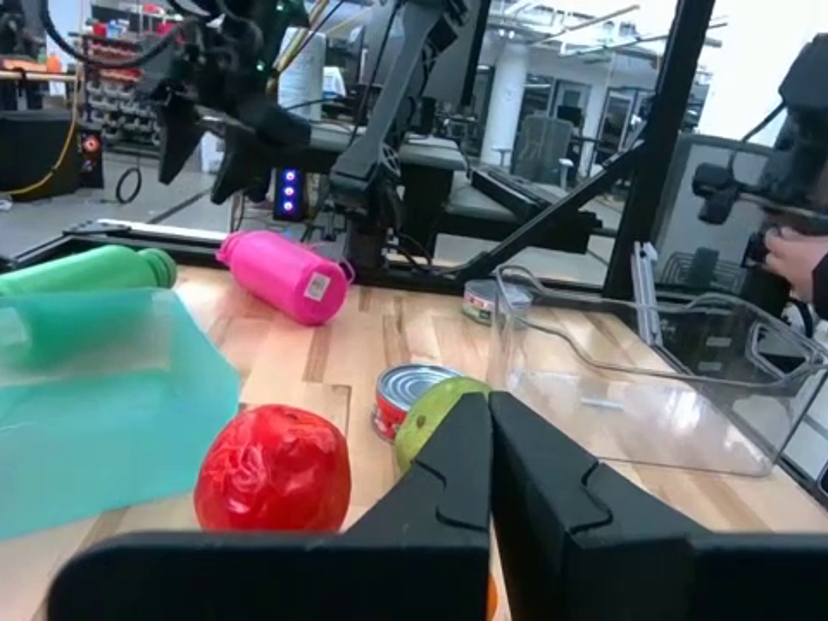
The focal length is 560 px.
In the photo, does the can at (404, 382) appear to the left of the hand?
Yes.
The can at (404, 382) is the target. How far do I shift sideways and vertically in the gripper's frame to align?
0.038 meters left, then 0.144 meters down.
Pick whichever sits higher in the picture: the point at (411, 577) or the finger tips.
The finger tips.
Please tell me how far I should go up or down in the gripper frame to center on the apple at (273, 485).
0.113 meters down.
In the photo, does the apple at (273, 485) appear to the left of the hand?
Yes.
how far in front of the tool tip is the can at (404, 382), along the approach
0.301 meters.
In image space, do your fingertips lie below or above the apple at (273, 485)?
Above.
